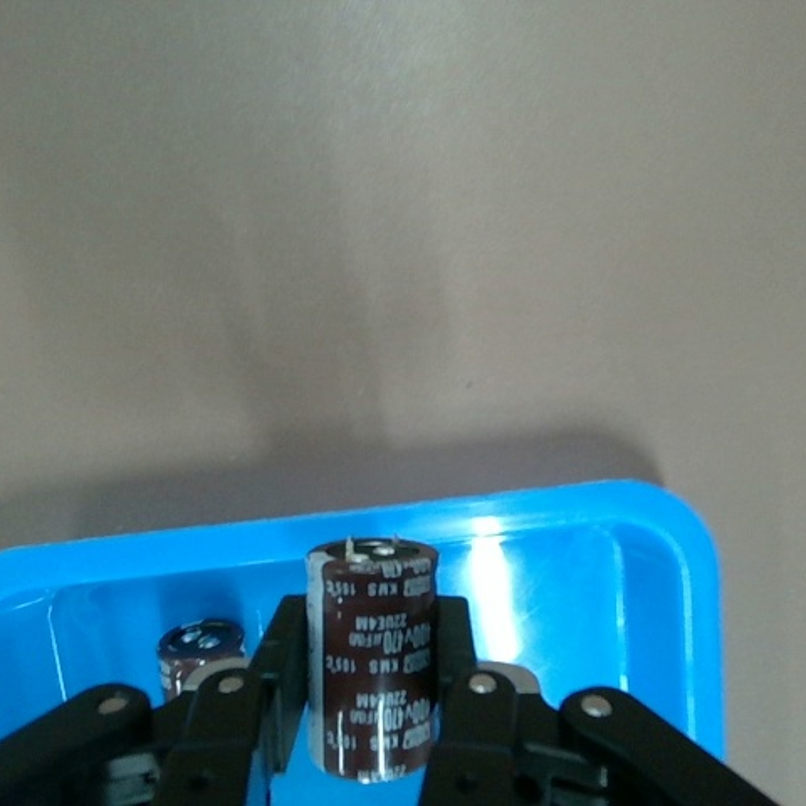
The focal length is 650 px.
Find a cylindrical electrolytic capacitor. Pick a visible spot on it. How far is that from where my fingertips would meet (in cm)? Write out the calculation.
Where the fingertips would meet: pixel (372, 656), depth ≈ 16.4 cm
Cylindrical electrolytic capacitor: pixel (193, 645), depth ≈ 22.3 cm
Forward = object depth - fingertip depth = 22.3 - 16.4 = 5.9 cm
Right of the fingertips ≈ -6.5 cm
Down from the fingertips ≈ 1.9 cm
Straight-line distance = √(forward² + right² + down²) = √(5.9² + (-6.5)² + 1.9²) = 9.0 cm
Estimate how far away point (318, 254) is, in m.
0.229
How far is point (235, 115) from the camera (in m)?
0.221
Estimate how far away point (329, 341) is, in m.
0.233
